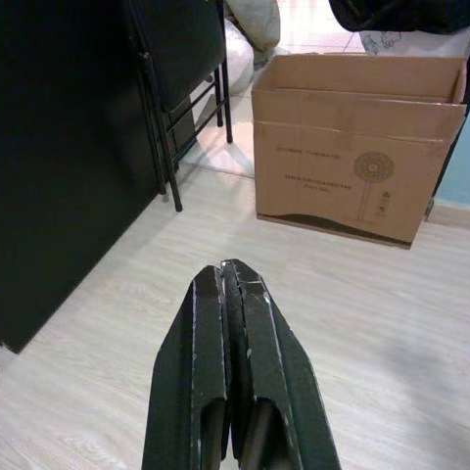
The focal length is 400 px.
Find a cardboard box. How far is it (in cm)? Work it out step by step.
Location: (355, 131)
Opposite edges: (255, 147), (447, 153)
Size in the image = √((447 − 255)² + (153 − 147)²) = 192 px
True size ≈ 41.3 cm
Depth = focal length × true size ÷ size in the image = 400 × 41.3 ÷ 192 = 86.0 cm
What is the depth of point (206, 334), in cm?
7.4
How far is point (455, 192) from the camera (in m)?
1.016
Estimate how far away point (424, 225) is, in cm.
108.3
